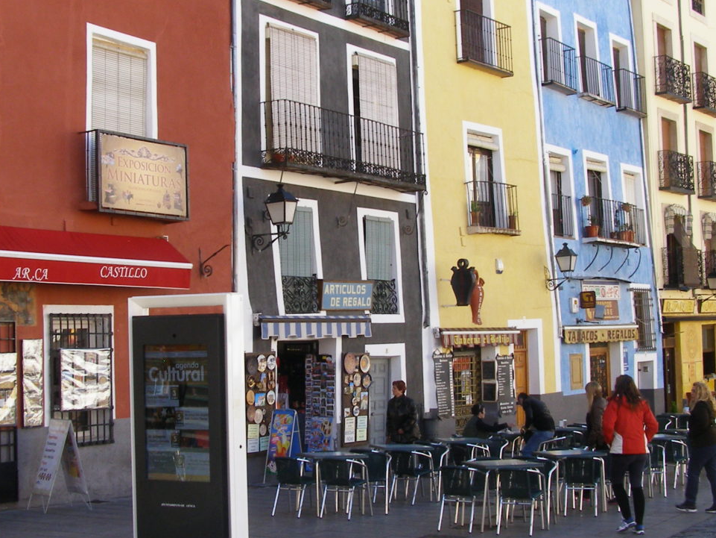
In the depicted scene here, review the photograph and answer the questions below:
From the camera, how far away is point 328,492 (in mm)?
16348

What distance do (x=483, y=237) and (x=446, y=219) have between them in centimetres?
147

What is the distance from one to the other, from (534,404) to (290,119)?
6.10m

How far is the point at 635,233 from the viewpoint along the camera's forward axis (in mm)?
29832

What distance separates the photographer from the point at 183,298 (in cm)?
919

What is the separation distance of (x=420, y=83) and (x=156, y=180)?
7.71m

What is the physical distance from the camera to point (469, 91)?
23706 millimetres

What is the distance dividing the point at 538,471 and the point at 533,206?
45.6ft

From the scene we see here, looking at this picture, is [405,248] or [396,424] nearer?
[396,424]

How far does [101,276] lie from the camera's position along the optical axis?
14891mm

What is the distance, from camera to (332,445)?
62.5ft

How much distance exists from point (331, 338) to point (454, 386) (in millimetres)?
4612

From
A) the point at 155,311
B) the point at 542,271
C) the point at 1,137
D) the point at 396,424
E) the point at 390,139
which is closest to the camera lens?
the point at 155,311

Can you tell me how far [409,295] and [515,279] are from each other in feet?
13.4

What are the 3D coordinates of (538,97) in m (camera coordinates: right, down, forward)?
(4.12, -3.92, 26.24)

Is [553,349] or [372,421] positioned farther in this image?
[553,349]

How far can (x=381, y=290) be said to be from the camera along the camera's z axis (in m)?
20.8

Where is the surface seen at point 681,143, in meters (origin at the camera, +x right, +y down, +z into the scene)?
(9.16, -3.55, 32.63)

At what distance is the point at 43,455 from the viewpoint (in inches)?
564

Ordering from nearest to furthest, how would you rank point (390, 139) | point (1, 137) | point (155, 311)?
point (155, 311) < point (1, 137) < point (390, 139)

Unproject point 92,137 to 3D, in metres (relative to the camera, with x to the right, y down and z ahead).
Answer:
(-3.59, -1.77, 15.42)

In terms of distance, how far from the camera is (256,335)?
708 inches

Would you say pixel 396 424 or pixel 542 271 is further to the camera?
pixel 542 271
